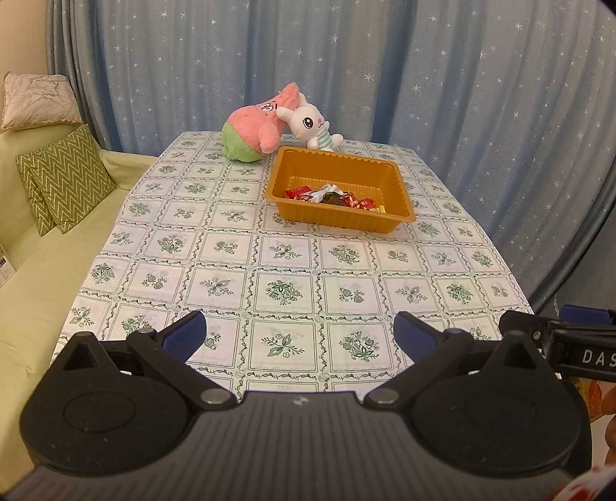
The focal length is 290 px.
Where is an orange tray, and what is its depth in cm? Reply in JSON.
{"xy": [373, 178], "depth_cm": 63.2}
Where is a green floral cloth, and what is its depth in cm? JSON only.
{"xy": [300, 305], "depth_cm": 39.7}
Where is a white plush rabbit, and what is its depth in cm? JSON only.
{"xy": [308, 126], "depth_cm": 66.2}
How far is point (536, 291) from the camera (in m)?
1.07
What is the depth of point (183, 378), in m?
0.07
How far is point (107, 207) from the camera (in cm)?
103.3
